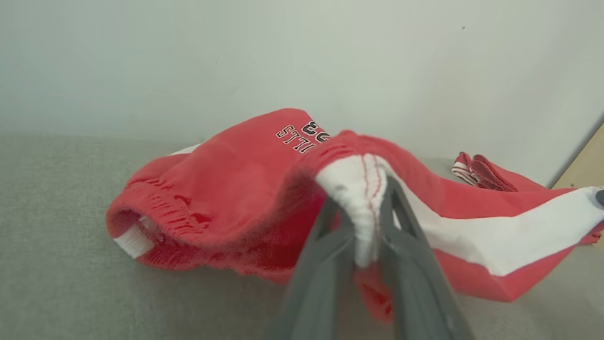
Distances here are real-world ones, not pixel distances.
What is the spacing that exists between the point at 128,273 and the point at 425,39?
0.60 m

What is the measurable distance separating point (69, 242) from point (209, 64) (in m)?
0.34

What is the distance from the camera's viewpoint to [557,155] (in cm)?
106.8

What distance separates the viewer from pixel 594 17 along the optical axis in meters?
0.74

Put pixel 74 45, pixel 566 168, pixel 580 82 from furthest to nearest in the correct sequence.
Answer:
pixel 566 168, pixel 580 82, pixel 74 45

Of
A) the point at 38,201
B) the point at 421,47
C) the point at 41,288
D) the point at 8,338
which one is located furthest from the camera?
the point at 421,47

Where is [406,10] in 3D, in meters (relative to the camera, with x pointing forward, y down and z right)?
(0.563, -0.270, 0.176)

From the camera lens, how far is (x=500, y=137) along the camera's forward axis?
867 millimetres

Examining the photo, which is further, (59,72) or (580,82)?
(580,82)

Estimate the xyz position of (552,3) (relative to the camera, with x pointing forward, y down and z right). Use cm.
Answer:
(66.8, -36.2, 53.9)

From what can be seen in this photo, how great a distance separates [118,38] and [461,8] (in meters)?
0.55

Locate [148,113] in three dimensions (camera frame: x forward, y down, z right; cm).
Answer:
(49.7, -7.7, -20.5)

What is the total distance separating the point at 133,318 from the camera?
186 mm

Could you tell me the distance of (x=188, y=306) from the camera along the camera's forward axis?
20.1 centimetres

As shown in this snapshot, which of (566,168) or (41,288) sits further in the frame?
(566,168)

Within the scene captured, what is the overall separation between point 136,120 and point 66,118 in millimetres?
76

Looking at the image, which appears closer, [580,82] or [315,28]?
[315,28]

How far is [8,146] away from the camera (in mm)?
274

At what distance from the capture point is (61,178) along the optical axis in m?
0.26

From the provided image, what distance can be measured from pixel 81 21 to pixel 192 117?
168 mm

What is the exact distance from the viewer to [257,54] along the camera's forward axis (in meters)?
0.51

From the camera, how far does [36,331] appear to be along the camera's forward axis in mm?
167

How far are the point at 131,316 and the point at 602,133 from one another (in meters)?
1.37
